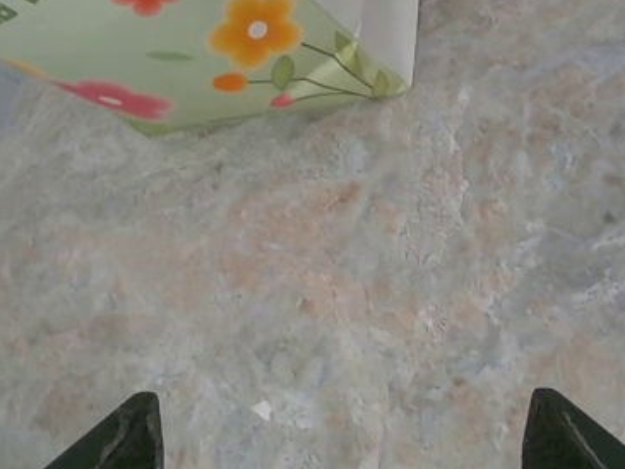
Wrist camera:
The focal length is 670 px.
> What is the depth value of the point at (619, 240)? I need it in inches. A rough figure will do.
about 11 inches
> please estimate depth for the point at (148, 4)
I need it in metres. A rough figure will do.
about 0.27 metres
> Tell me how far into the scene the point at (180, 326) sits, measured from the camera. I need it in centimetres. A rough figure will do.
about 40 centimetres
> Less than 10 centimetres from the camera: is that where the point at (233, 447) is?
no
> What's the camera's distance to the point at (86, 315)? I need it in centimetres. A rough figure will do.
about 45 centimetres
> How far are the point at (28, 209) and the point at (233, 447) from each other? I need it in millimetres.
about 292 millimetres
